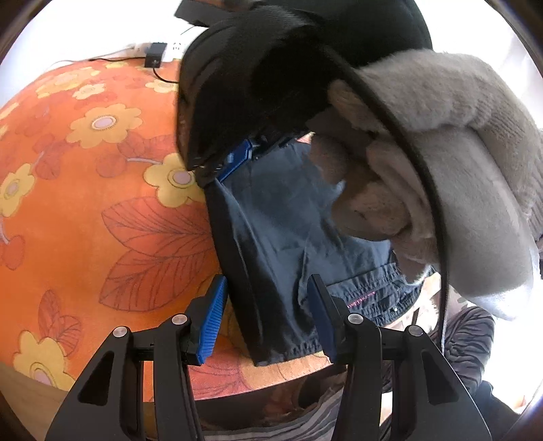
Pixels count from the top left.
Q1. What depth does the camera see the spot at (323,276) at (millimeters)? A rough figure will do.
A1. 161 mm

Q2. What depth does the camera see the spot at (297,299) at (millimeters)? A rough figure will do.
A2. 139 mm

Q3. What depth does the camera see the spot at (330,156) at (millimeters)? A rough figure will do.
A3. 75 mm

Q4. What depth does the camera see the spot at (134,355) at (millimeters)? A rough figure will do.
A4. 57 mm

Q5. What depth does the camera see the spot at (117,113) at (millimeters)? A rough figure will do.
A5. 187 mm

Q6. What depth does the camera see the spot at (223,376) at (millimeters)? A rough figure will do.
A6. 101 mm

